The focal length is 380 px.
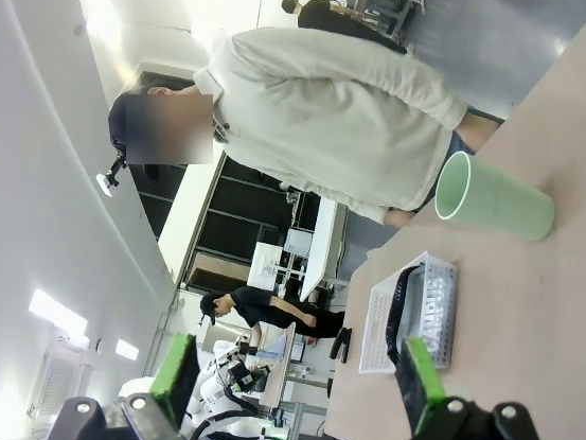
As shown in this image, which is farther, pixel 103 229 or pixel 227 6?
pixel 227 6

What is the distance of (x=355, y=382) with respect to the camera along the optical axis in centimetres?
103.0

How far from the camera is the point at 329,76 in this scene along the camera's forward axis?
2.610 feet

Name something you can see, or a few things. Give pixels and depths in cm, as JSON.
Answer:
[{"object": "cup", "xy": [492, 204], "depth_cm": 41.6}]

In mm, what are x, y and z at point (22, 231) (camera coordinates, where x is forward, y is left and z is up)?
(1852, 1573, -65)

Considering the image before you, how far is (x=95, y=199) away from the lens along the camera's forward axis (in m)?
2.703

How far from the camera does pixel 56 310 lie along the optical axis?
92.20 inches

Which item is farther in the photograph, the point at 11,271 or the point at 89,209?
the point at 89,209

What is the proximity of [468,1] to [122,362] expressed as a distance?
4840 millimetres

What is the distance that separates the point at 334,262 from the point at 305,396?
170.8cm

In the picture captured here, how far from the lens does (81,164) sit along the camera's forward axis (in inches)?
93.72

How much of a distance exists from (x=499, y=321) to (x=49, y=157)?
93.68 inches

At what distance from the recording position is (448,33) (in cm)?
275.2

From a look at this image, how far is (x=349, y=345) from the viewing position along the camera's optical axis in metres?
1.207

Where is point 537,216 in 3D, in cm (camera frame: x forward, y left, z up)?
(42.7, -31.6, 0.5)

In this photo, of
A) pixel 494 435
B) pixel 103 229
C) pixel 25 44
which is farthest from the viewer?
pixel 103 229

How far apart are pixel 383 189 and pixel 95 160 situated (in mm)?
2376

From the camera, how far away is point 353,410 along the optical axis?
0.977 m
